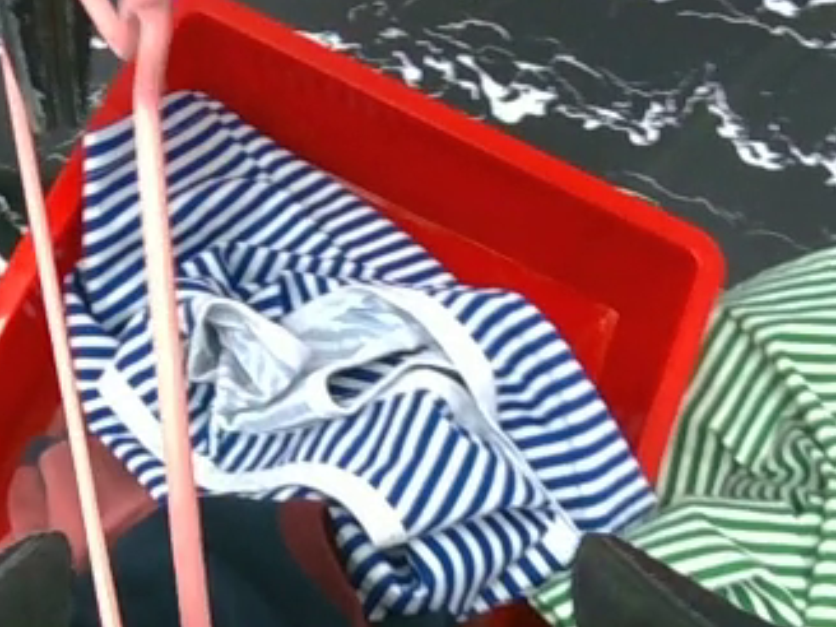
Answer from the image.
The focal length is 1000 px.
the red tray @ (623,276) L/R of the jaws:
right
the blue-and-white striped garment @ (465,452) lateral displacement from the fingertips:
2 inches right
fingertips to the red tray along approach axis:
12 inches
